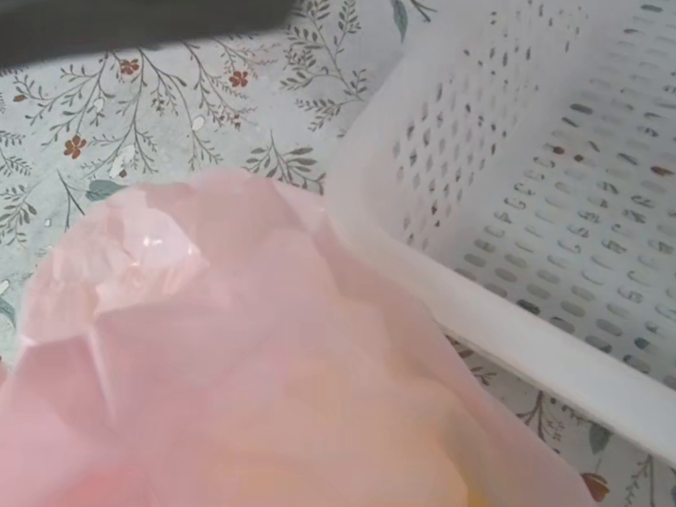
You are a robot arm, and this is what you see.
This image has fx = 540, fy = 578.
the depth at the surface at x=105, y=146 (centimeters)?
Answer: 37
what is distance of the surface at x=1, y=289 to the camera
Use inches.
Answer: 13
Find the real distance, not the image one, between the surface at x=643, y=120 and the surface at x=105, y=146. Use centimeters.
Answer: 32
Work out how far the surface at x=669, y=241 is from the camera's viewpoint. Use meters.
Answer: 0.33
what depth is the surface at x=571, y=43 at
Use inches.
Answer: 14
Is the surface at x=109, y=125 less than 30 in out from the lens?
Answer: Yes
